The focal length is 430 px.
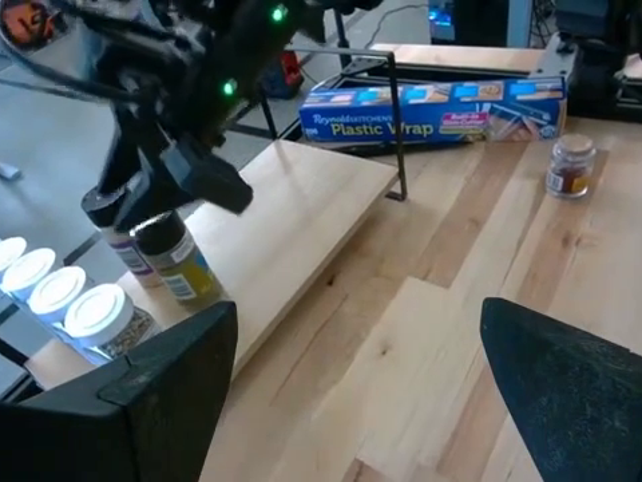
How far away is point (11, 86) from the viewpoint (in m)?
3.892

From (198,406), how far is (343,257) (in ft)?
1.334

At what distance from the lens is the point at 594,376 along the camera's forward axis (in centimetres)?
6.8

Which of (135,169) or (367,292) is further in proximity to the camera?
(367,292)

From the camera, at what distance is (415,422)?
344mm

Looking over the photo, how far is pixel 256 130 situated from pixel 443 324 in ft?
6.843

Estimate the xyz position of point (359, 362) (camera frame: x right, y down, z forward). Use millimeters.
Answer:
(34, 110, 392)

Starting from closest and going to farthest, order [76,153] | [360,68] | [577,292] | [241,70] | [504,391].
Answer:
[504,391]
[241,70]
[577,292]
[360,68]
[76,153]

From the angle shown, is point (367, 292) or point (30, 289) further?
point (367, 292)

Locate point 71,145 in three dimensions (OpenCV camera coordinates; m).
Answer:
(-1.614, -0.618, 2.762)

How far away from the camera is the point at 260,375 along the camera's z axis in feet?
1.328

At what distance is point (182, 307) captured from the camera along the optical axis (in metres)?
0.421

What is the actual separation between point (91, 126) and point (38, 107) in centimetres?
85.6

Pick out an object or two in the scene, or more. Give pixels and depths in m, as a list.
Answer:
- shelf (284,229): 0.472 m

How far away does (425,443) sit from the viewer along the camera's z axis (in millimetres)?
331

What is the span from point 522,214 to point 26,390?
0.550 m

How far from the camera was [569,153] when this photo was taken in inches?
17.38

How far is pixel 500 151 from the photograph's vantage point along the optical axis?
551mm
